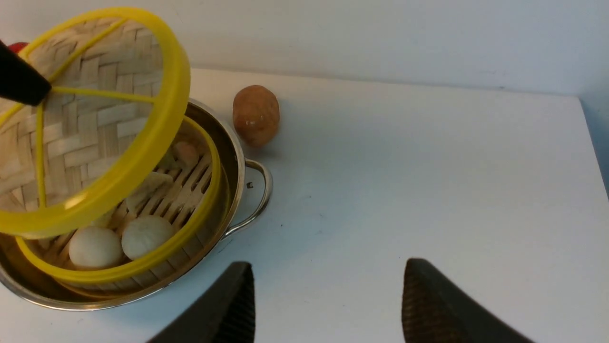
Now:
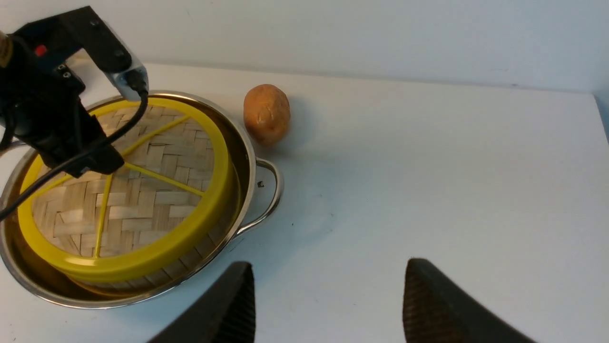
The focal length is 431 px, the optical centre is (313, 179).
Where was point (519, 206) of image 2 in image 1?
[505, 207]
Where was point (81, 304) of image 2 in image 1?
[67, 306]
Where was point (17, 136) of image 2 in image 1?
moved
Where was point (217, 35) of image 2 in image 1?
[206, 35]
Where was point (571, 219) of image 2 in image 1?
[556, 220]
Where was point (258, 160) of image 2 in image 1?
[246, 161]
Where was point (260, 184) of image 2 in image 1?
[248, 185]
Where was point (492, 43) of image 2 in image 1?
[479, 46]
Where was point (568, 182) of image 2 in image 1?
[553, 184]
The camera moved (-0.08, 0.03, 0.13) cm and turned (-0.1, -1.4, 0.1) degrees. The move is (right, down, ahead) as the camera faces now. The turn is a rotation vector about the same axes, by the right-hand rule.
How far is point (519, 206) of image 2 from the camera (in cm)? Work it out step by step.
Same point in image 1: (505, 207)
Lens distortion: small
With the camera's turn undone = (505, 207) rotated by (0.1, 1.4, -0.1) degrees = (518, 206)
Disparity in x = 518 − 519 = -1 px, too small to triangulate
Depth by eye ≈ 52.2 cm
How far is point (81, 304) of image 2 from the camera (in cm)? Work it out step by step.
Same point in image 1: (67, 306)
Lens distortion: small
With the camera's turn undone = (67, 306) rotated by (0.1, 1.4, -0.1) degrees = (81, 304)
Disparity in x = 81 − 81 = 0 px, too small to triangulate
Depth by eye ≈ 39.9 cm
